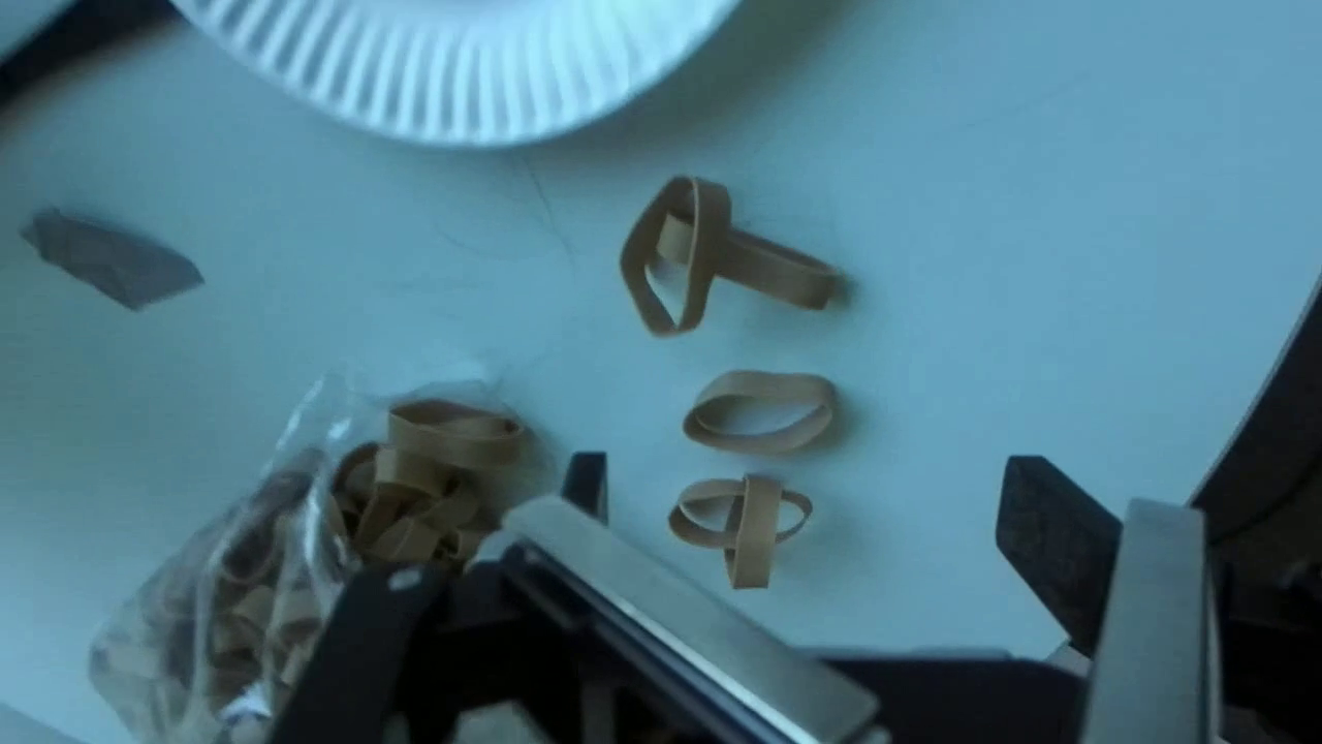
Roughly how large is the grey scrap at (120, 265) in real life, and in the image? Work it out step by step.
True size ≈ 6.7 cm
Edge pixels: (29, 225), (181, 292)
Size in pixels = √((181 − 29)² + (292 − 225)²) = 166 px
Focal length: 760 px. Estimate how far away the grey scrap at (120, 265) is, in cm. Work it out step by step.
Distance from the camera = focal length × true size ÷ size in pixels = 760 × 6.7 ÷ 166 = 30.7 cm
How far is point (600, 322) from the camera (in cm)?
28.0
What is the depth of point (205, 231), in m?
0.297
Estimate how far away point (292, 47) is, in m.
0.235
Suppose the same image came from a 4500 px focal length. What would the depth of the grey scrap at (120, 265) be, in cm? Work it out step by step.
Distance from the camera = focal length × true size ÷ size in pixels = 4500 × 6.7 ÷ 166 = 181.6 cm
